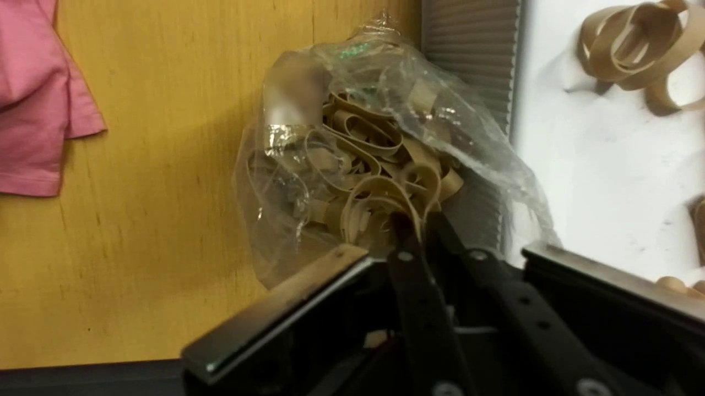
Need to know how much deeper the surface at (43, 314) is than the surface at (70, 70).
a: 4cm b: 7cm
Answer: b
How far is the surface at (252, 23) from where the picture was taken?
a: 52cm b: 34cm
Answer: b
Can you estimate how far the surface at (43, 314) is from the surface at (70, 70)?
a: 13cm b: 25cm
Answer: b
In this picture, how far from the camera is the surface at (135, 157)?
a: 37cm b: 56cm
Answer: a
